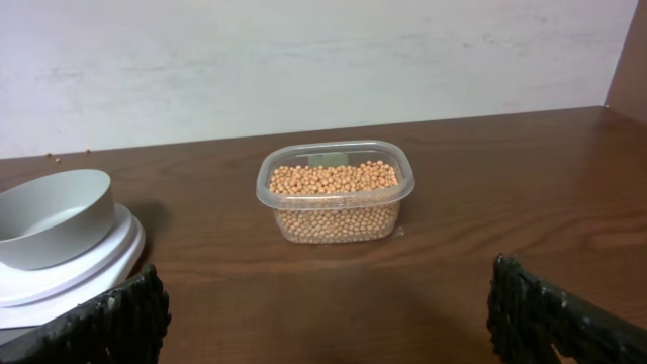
What forward advance puts the fingertips level with the bowl near (57, 210) (cm)? Answer in JSON.
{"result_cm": 23.9}
Give me the side offset to the white scale near (41, 292), measured from the fingertips. Report lengths in cm. Answer in JSON. Positive means left.
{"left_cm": 24.2}
Sideways move to line up with the bowl near (57, 210), please. Report lengths in cm. Answer in JSON. Use signs: + is left.
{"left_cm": 29.3}
Robot, how far forward along the gripper's axis is the white scale near (41, 292) from your fingertips (cm)? Answer in JSON.
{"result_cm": 14.2}
